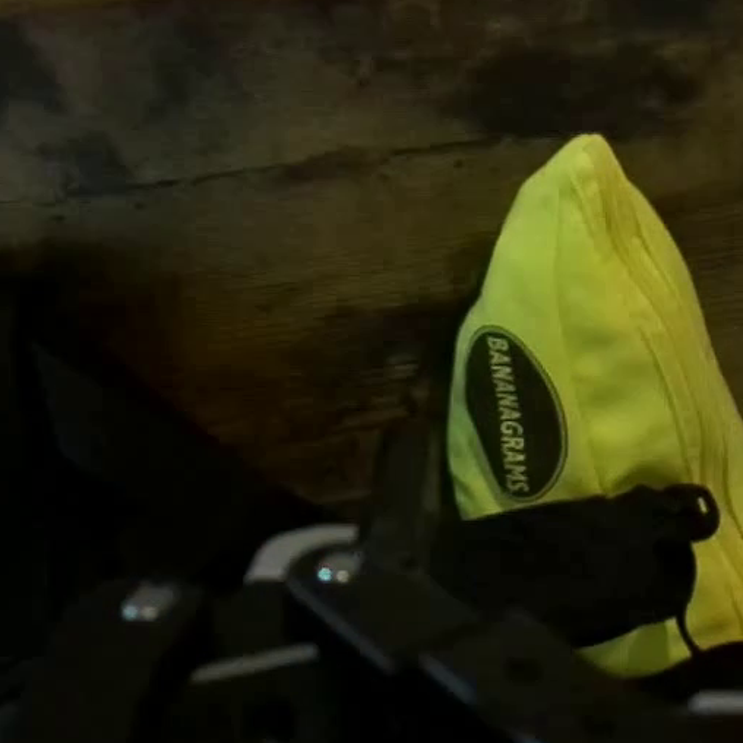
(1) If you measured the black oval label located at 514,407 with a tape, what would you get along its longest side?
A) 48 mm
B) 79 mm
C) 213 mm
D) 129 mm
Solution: A) 48 mm
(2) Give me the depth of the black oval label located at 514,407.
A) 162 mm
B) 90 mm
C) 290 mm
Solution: C) 290 mm
